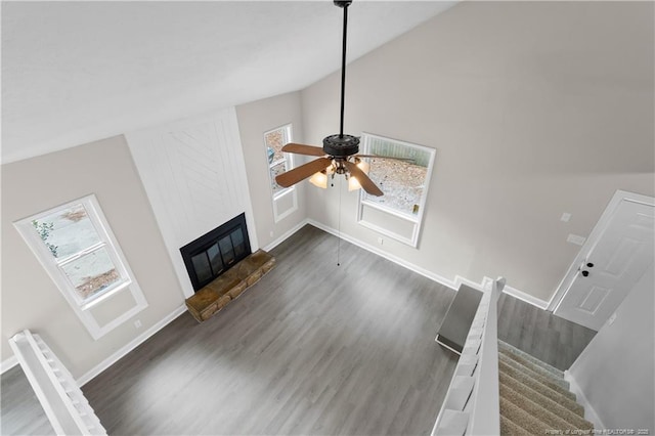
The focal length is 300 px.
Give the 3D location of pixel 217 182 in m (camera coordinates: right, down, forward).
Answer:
(-1.73, -0.55, 4.66)

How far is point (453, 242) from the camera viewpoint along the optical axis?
16.2 feet

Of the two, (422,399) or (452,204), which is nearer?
(422,399)

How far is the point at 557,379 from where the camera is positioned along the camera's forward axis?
11.4ft

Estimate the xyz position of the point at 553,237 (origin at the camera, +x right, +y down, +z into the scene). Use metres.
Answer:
(3.12, 0.28, 4.11)

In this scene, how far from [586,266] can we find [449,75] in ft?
10.6

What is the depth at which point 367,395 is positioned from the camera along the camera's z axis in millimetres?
3797

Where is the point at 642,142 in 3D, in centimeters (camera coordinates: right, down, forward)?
(341, -81, 321)

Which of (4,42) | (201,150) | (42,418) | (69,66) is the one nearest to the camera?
(4,42)

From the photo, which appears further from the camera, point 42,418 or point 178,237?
point 178,237

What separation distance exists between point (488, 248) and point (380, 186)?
2047mm

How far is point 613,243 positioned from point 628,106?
5.72ft

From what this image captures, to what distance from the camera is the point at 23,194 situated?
2863 mm

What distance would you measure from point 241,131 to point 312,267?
2761mm

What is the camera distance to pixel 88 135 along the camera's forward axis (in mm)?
2848

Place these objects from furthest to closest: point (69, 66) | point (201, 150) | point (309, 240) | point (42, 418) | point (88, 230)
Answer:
point (309, 240), point (201, 150), point (88, 230), point (42, 418), point (69, 66)

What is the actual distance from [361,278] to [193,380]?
3042 mm

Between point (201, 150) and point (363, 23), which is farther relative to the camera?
point (201, 150)

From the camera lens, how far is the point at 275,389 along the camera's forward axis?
12.7 feet

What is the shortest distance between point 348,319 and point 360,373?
87cm

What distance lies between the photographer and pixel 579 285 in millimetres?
4258

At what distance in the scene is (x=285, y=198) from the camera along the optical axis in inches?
240

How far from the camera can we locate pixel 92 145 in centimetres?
319
